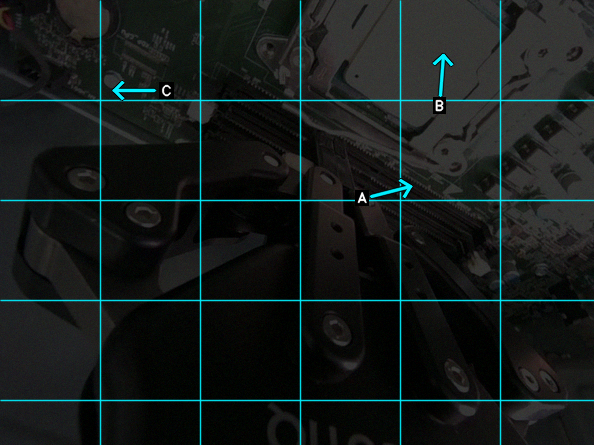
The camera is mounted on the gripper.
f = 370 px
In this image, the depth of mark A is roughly 17 cm.
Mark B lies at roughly 13 cm from the camera.
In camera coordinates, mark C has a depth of 16 cm.
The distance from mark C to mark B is 14 cm.
